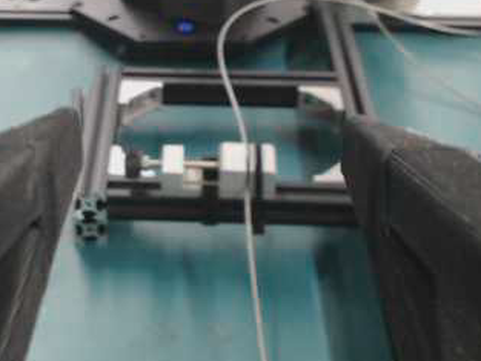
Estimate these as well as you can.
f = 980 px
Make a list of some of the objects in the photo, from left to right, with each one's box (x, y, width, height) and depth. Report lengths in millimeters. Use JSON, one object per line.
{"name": "black aluminum frame", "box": [75, 68, 282, 173], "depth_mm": 551}
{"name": "silver metal bracket", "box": [118, 78, 45, 48], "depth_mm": 645}
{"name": "silver metal bracket", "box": [298, 84, 46, 33], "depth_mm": 649}

